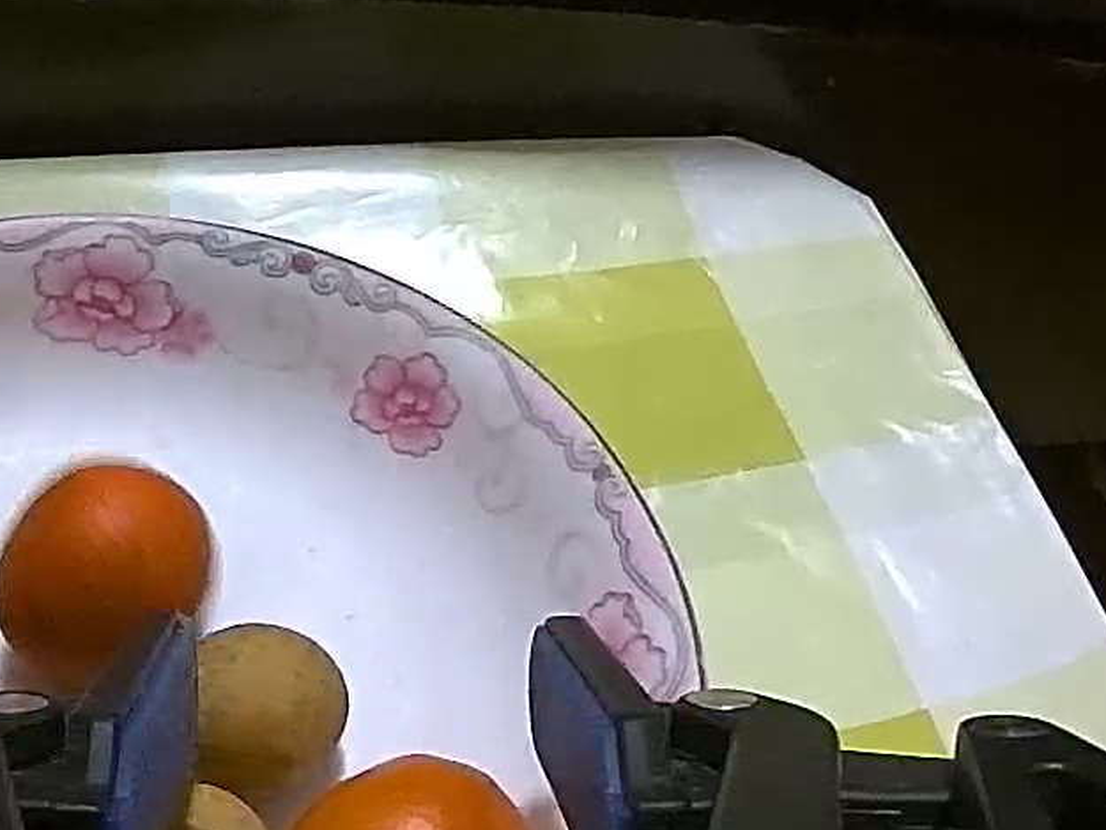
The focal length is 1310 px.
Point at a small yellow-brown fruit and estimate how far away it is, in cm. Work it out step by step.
Location: (275, 698)
Edge pixels: (272, 625), (272, 795)
Size in pixels = 795 − 625 = 170 px
True size ≈ 2.3 cm
Distance = focal length × true size / size in pixels = 1310 × 2.3 / 170 = 17.7 cm
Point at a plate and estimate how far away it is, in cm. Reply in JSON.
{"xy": [402, 489], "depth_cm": 21.6}
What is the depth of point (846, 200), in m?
0.29
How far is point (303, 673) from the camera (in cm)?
17.2
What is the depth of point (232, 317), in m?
0.23
